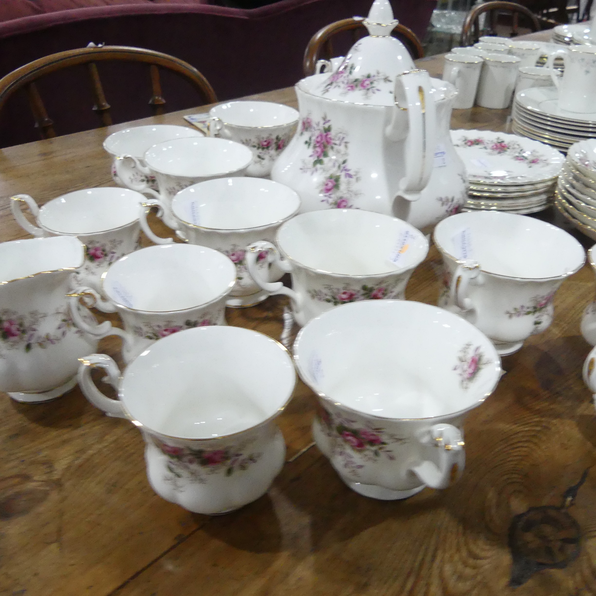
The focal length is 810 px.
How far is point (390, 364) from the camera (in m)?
0.542
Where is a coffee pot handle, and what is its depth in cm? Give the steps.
Pixel: (414, 130)
Edge pixels: (412, 71), (416, 200)
Apparent size = √((416 - 412)² + (200 - 71)²) = 129 px
Real size ≈ 9.2 cm
Depth = focal length × real size / apparent size = 810 × 9.2 / 129 = 57.8 cm
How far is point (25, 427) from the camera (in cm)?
52.1
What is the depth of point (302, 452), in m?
0.507
